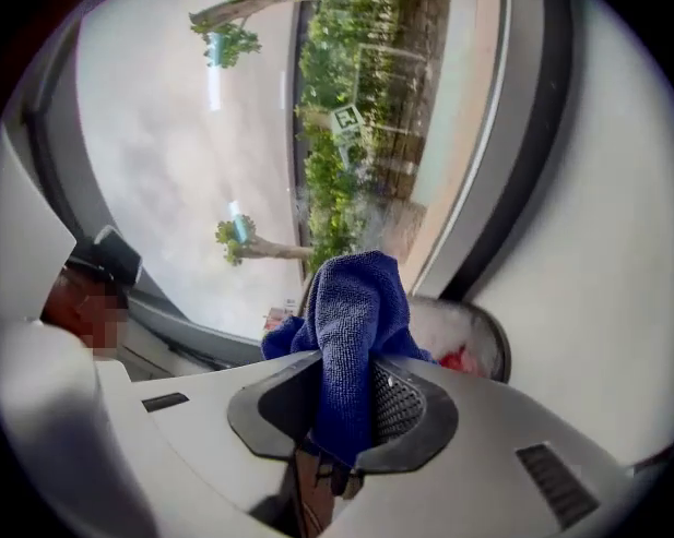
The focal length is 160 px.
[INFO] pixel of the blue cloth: [353, 320]
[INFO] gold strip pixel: Not visible.
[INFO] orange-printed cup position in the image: Not in the image.
